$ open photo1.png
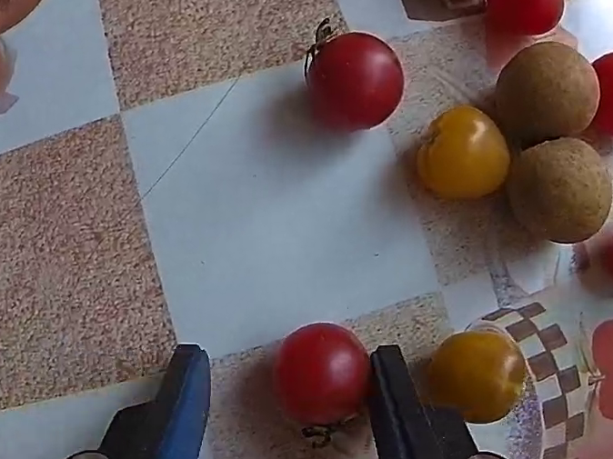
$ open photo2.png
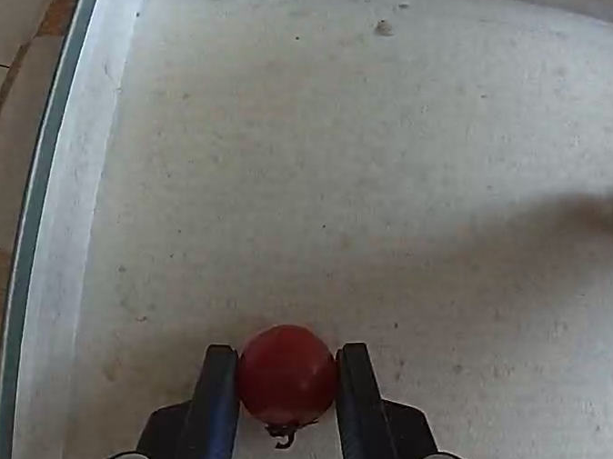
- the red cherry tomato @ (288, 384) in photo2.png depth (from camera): 11.0 cm.
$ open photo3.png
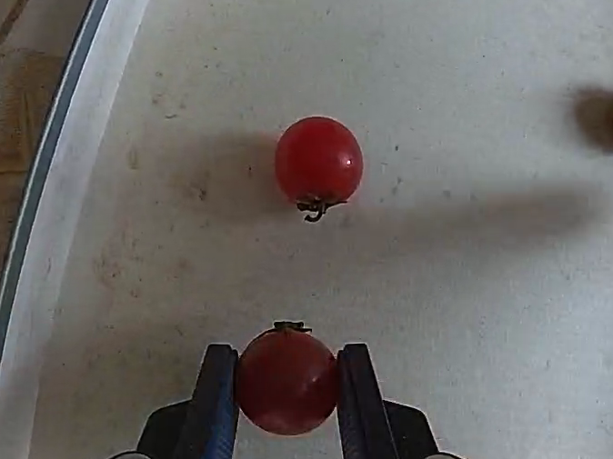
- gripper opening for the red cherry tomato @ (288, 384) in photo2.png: 2.2 cm.
